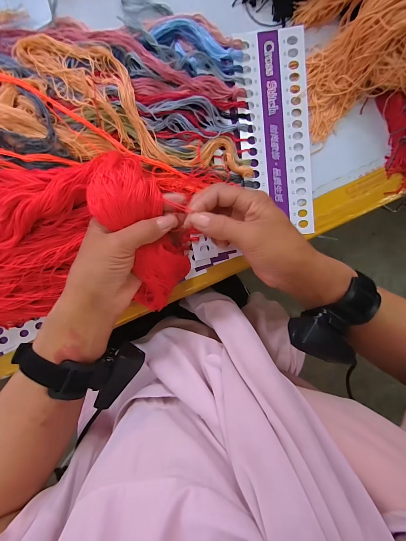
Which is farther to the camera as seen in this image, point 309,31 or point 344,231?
point 344,231

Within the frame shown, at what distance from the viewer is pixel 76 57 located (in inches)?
11.31

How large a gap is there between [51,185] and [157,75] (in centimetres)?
17.6

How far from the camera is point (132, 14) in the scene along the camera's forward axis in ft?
0.961

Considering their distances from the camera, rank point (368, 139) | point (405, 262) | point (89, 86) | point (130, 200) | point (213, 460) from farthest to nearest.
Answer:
point (405, 262), point (368, 139), point (89, 86), point (130, 200), point (213, 460)

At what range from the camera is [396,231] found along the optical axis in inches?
39.14

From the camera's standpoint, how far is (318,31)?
299 millimetres

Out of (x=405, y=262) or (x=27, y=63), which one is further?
(x=405, y=262)

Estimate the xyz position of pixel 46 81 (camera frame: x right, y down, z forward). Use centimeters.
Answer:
(-17.8, -21.5, 28.0)

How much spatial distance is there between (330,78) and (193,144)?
178 millimetres

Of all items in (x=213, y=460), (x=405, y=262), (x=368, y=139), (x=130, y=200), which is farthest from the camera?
(x=405, y=262)

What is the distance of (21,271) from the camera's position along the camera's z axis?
286 millimetres

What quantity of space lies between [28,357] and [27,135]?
0.239 meters

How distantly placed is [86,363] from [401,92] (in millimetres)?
444

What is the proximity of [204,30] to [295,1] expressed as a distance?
0.113 m

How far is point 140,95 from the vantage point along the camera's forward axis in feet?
0.938

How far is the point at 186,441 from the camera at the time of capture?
0.584ft

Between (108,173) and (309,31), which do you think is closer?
(108,173)

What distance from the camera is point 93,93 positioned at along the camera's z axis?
0.276 metres

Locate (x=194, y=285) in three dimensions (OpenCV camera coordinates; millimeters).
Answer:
(-11, 20, 326)

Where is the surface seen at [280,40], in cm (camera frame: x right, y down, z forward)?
(9.3, -27.6, 29.5)

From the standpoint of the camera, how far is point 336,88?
291 millimetres

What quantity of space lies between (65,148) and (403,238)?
1194mm
